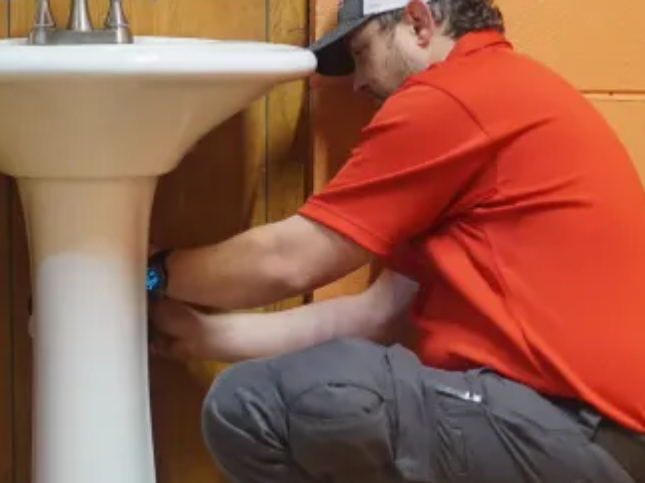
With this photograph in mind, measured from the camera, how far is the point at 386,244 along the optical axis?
1.98 meters

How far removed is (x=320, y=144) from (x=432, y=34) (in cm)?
29

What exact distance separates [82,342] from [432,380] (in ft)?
1.52

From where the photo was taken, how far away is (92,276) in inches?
81.2

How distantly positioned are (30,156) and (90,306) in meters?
0.20

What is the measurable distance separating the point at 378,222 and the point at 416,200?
5 centimetres

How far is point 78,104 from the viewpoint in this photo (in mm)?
1912

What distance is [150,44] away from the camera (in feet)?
6.88

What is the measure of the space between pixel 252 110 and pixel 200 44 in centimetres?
24

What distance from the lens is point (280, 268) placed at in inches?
79.6

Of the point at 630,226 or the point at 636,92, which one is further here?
the point at 636,92

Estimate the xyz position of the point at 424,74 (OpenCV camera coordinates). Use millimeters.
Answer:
(125, -205, 2028)

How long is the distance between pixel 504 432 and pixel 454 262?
0.22 meters

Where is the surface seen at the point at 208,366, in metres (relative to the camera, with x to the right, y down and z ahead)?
(-0.16, 0.18, 2.37)

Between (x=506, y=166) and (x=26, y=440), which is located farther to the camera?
(x=26, y=440)

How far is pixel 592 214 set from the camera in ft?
6.41

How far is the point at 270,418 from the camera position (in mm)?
1891

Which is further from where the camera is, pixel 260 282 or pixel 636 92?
pixel 636 92

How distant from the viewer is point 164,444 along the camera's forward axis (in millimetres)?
2373

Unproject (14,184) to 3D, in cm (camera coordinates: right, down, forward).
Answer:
(-43, -8, 233)

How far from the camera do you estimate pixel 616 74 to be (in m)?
2.41
